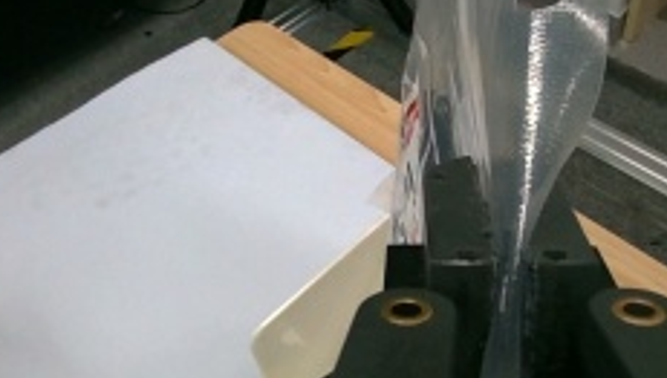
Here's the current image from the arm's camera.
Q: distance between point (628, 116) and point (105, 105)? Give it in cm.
Roughly 108.6 centimeters in a straight line.

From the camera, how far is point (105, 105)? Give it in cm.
Its depth is about 61.4 centimeters.

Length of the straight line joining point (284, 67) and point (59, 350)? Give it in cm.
Straight line: 31.9 centimeters.

